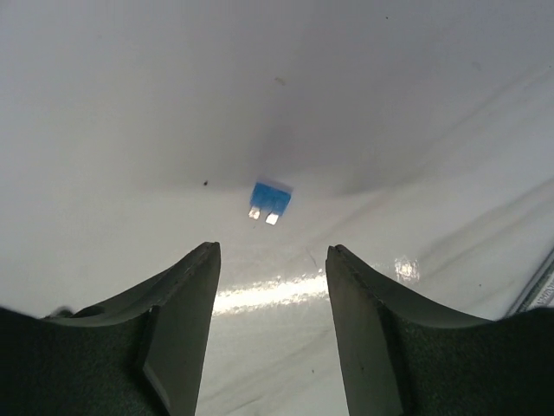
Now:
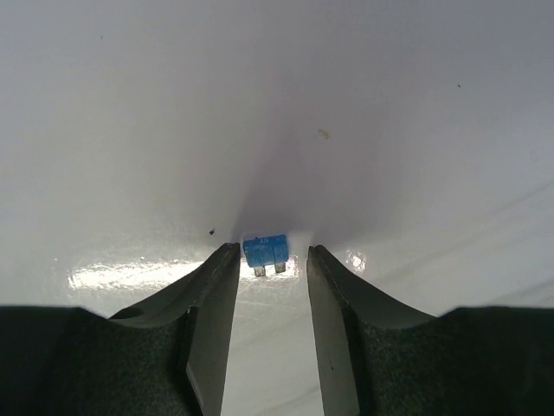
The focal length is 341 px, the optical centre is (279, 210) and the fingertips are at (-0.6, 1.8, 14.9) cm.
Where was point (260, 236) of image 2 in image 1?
[263, 185]
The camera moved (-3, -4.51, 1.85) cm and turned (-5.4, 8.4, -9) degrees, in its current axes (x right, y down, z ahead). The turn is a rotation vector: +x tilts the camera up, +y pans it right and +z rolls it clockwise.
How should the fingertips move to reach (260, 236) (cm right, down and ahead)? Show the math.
Match in image 1: (263, 185)
Lens distortion: small
Without the rotation = (263, 185) rotated by (5.4, -8.4, 9) degrees = (219, 145)
Parallax in y = 145 - 236 = -91 px
Pixels from centre = 145 - 210 = -65 px
Depth = (focal length · move down - pixels from centre · move ahead) / parallax = (341 · (-4.51) - (-65) · 1.85) / (-91) = (-1537.91 - (-120.25)) / (-91) = -1417.66 / (-91) = 15.6 cm
Right of the camera = (x - centre x) · depth / focal length = (260 - 279) · 15.6 / 341 = -0.9 cm
Down from the camera = (y - centre y) · depth / focal length = (236 - 210) · 15.6 / 341 = 1.2 cm
Offset = (right, down, depth) - fingertips = (-0.9, 1.2, 15.6) - (-0.6, 1.8, 14.9) = (-0.3, -0.6, 0.7) cm
Between the fingers? maybe
